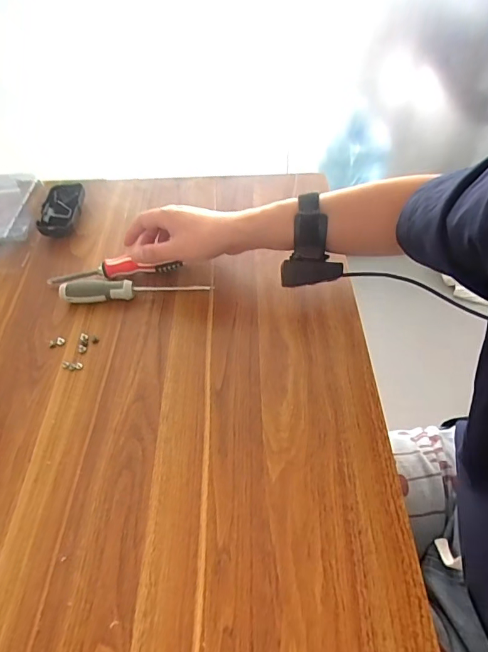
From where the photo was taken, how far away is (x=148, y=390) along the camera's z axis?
45.2 cm

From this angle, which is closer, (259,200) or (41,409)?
(41,409)

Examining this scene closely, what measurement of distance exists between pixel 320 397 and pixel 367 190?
0.742ft

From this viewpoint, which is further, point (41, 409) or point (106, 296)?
point (106, 296)

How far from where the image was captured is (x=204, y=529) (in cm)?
36.2

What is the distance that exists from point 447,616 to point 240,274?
433mm

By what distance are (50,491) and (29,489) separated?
0.02 meters

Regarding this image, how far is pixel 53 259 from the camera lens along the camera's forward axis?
609 millimetres

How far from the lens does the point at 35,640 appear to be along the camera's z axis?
0.32 meters

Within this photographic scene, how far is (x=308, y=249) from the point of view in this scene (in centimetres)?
49.1

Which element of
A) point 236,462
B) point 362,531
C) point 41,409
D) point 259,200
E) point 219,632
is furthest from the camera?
point 259,200

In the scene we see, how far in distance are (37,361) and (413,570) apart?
0.43 meters

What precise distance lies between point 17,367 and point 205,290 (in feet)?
0.77

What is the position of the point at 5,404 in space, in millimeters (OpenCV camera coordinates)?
(-253, 83, 450)

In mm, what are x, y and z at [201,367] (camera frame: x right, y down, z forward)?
(-47, 46, 467)

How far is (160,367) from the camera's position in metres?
0.47

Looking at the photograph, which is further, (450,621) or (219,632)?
(450,621)

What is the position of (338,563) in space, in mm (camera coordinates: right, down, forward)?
(76, 192, 343)

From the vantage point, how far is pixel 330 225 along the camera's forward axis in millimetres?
484

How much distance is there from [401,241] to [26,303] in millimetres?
460

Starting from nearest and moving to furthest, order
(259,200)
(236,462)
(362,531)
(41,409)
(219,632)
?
(219,632) < (362,531) < (236,462) < (41,409) < (259,200)

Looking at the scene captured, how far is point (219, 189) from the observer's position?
729 mm

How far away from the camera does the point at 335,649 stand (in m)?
0.31
